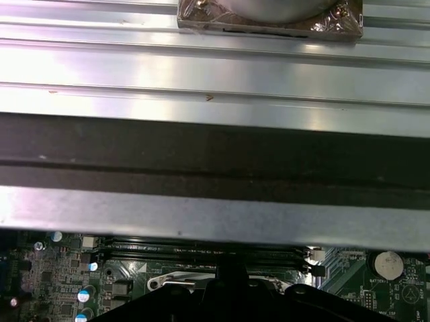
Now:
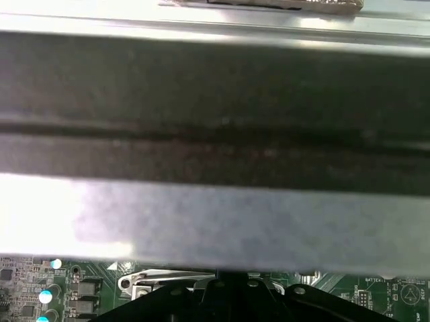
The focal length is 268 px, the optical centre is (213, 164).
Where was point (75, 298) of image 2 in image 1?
[108, 297]
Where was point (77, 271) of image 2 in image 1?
[110, 273]
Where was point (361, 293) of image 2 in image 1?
[366, 293]
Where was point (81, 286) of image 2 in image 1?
[115, 286]
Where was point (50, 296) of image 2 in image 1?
[87, 295]
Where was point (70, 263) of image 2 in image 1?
[103, 266]
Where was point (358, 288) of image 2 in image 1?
[363, 288]
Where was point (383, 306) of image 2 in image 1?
[387, 304]
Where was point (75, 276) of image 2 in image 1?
[108, 278]
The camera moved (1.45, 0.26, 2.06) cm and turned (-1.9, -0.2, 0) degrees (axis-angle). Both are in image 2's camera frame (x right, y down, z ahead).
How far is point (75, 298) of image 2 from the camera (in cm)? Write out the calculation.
In image 1: (108, 297)
Lens distortion: small
Without the rotation = (108, 297) rotated by (1.9, 0.2, 0) degrees = (111, 286)
Parallax in x = 111 - 75 = 36 px
Pixels from centre = 111 - 213 = -102 px
Depth = (focal length * move right - pixels from centre * move ahead) / parallax = (268 * 1.45 - (-102) * 2.06) / 36 = (388.6 - (-210.12)) / 36 = 598.72 / 36 = 16.6 cm
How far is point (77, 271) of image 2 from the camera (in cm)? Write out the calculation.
In image 1: (110, 273)
Lens distortion: small
Without the rotation = (110, 273) rotated by (1.9, 0.2, 0) degrees = (112, 263)
Parallax in x = 112 - 77 = 35 px
Pixels from centre = 112 - 213 = -101 px
Depth = (focal length * move right - pixels from centre * move ahead) / parallax = (268 * 1.45 - (-101) * 2.06) / 35 = (388.6 - (-208.06)) / 35 = 596.66 / 35 = 17.0 cm
